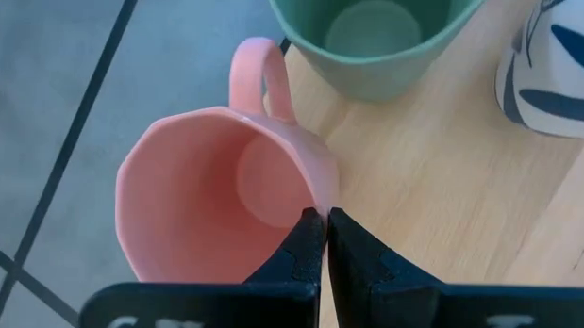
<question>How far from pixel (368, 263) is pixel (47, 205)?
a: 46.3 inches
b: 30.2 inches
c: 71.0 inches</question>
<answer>c</answer>
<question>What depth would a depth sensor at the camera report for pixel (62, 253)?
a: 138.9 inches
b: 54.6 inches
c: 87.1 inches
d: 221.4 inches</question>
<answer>b</answer>
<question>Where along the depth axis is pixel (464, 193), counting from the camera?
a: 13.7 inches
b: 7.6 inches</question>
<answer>b</answer>
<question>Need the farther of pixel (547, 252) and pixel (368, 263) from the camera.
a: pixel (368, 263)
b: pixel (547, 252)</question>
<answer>b</answer>
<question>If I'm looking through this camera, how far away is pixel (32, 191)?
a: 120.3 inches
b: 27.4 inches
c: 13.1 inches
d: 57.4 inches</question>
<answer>d</answer>
